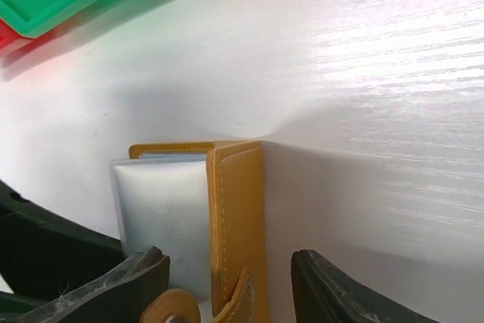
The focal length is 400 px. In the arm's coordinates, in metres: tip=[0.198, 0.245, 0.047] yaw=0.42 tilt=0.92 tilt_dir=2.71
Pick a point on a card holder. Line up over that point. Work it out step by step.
Card holder: pixel (187, 185)
Going straight down, the gripper lands at: (228, 258)
Gap right in the picture ≈ -0.022 m
Gap up in the picture ≈ 0.025 m
Picture right, in the arm's axes = (cos(yaw), sin(yaw)) = (cos(0.42), sin(0.42)) = (0.913, 0.408)
Picture up, in the arm's axes = (-sin(yaw), cos(yaw)) = (-0.408, 0.913)
Move = gap right * picture right + gap up * picture up = -0.022 * (0.913, 0.408) + 0.025 * (-0.408, 0.913) = (-0.030, 0.014) m
Goal = tip + move = (0.198, 0.245) + (-0.030, 0.014) = (0.168, 0.259) m
Length of the move = sqrt((-0.030)^2 + 0.014^2) = 0.033 m
Lined up before the move (within 0.02 m)? 0.033 >= 0.02, so no
